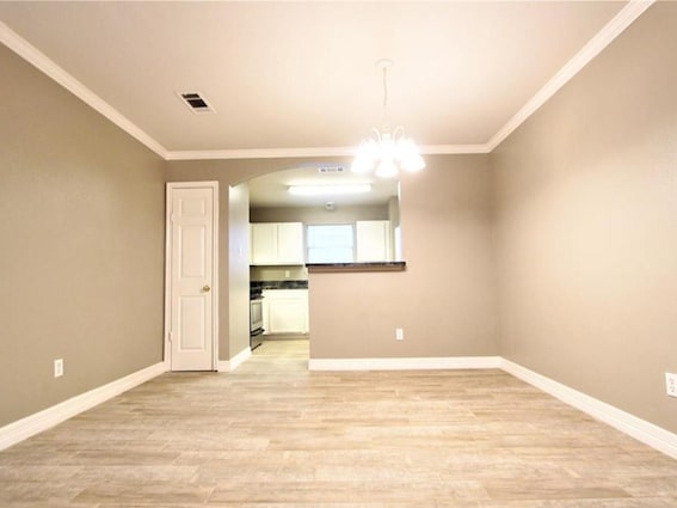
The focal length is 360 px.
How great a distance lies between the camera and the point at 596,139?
234 cm

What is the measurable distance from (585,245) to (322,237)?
5.16 m

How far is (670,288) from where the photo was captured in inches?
72.8

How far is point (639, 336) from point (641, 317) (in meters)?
0.11

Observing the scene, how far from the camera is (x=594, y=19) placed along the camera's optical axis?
209 cm

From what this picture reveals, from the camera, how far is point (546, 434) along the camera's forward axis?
84.1 inches

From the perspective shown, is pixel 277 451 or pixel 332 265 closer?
pixel 277 451

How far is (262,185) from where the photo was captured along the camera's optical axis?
5.63 meters

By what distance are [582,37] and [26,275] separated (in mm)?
3709

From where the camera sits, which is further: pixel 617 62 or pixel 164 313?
pixel 164 313

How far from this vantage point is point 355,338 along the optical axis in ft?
12.7

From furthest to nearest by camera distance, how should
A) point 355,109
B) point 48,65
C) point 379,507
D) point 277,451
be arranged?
1. point 355,109
2. point 48,65
3. point 277,451
4. point 379,507

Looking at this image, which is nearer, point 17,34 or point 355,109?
point 17,34

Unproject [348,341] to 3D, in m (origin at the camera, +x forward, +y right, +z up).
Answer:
(3.87, 0.10, -0.93)

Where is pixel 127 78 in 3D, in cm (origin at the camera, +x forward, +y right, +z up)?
(257, -151, 125)

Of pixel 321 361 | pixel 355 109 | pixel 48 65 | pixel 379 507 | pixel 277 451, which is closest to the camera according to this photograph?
pixel 379 507

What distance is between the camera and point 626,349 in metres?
2.15

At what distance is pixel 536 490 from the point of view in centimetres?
158

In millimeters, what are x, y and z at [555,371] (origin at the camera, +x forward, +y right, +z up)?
(2846, 1693, -912)

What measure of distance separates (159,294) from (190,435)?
6.55 feet

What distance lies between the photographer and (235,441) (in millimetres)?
2102

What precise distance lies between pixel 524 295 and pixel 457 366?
104 cm

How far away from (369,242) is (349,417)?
4513 mm
